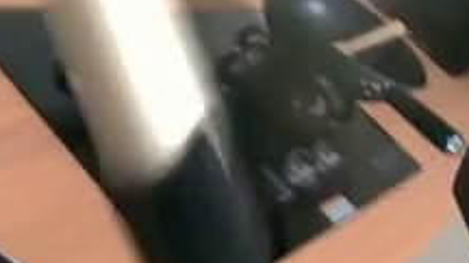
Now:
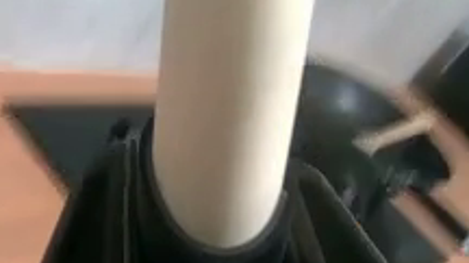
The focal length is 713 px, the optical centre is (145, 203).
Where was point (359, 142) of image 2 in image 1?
[338, 44]
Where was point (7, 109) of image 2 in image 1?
out of view
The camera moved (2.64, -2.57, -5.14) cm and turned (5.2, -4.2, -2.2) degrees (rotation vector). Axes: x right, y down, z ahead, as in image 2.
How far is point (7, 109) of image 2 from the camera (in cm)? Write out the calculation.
Same point in image 1: out of view, so can't triangulate
Depth by eye ≈ 83.0 cm
